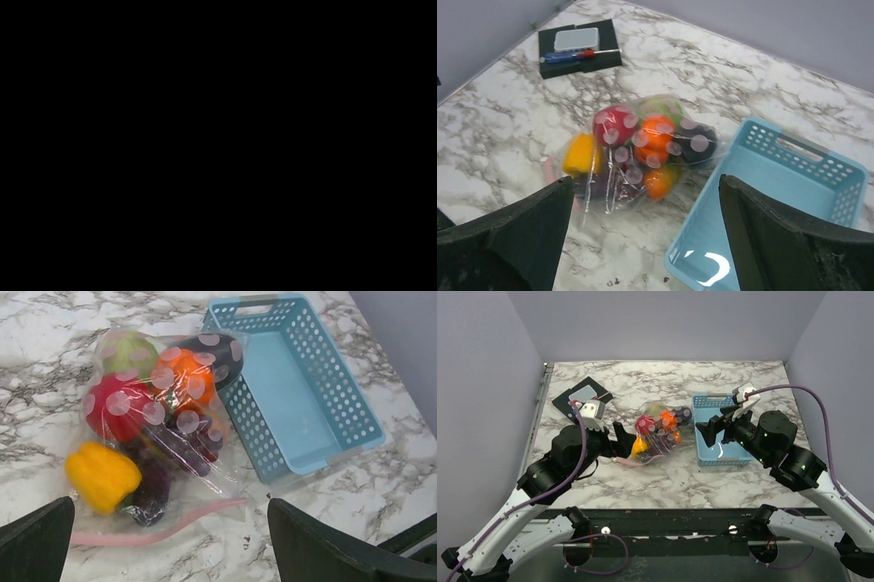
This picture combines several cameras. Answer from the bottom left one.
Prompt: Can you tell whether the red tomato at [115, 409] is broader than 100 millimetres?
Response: no

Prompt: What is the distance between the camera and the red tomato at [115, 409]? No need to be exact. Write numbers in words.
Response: three hundred forty-six millimetres

